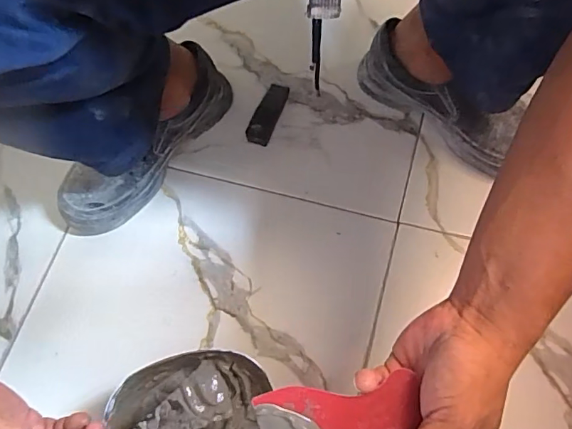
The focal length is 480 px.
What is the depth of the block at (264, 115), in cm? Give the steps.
Edge pixels: (280, 85), (253, 144)
Actual size ≈ 8.8 cm
Apparent size = sqrt((280 - 253)^2 + (144 - 85)^2) = 65 px
Depth = focal length * actual size / apparent size = 480 * 8.8 / 65 = 65.0 cm
